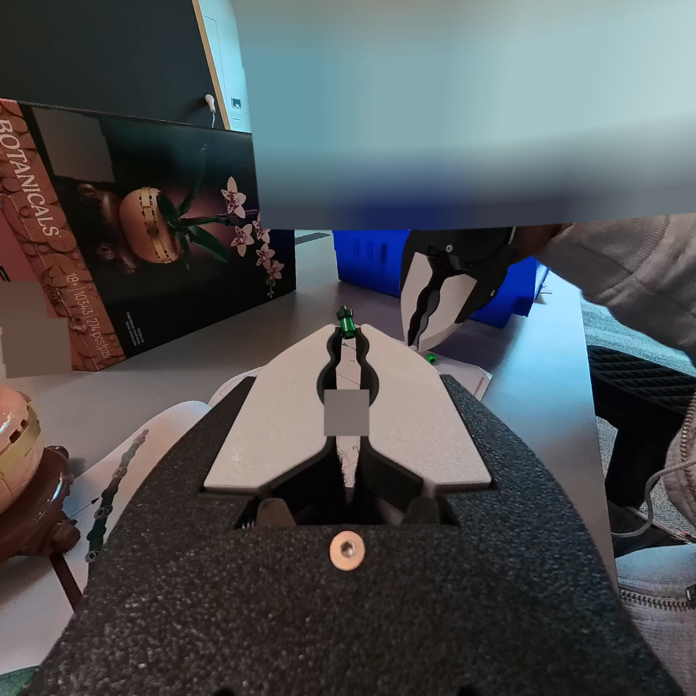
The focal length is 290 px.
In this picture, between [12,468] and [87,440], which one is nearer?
[12,468]

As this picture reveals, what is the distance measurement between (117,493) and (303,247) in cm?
58.4

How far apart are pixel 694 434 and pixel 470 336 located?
19.0 cm

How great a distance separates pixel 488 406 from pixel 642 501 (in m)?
0.321

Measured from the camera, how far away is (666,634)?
14.3 cm

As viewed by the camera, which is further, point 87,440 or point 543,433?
point 543,433

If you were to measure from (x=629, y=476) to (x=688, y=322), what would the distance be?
0.803 feet

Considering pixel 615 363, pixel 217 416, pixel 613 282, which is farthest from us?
pixel 615 363

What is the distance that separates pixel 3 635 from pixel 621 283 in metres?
0.423

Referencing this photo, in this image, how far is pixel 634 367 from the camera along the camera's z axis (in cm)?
37.4

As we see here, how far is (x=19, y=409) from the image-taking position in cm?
13.2

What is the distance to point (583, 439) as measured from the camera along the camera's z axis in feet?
0.729

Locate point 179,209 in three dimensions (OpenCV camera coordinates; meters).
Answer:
(-0.154, -0.127, 0.268)

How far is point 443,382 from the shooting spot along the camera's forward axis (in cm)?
9.2

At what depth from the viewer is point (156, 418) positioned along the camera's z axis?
196 millimetres

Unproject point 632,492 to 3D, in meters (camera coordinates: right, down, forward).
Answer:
(0.362, 0.184, 0.371)

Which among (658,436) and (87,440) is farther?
(658,436)

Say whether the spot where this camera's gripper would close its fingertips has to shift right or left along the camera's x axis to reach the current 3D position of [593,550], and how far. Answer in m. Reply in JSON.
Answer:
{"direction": "right", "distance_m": 0.044}

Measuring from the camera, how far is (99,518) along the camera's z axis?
15.6 cm

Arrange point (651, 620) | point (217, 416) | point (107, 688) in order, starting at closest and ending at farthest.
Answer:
point (107, 688), point (217, 416), point (651, 620)

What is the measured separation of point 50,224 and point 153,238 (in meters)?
0.067

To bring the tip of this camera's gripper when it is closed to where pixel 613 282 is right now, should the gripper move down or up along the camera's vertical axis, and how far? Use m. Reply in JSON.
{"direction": "up", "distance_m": 0.047}

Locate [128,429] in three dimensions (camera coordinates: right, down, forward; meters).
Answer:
(-0.157, 0.058, 0.208)

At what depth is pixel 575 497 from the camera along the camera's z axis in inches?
7.14

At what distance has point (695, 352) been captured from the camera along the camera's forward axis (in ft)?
0.809

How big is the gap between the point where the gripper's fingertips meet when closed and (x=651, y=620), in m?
0.219

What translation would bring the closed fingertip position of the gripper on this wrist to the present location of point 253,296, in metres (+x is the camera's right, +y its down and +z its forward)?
(-0.122, -0.058, 0.235)
